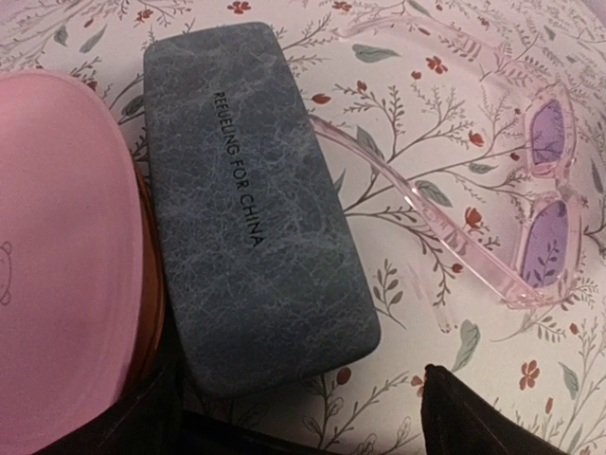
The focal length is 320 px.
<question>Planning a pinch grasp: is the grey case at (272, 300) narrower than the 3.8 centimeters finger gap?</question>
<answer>no</answer>
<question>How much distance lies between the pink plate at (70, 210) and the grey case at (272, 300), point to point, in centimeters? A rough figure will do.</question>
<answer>10</answer>
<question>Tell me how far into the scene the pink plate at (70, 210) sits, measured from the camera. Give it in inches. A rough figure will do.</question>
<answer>5</answer>
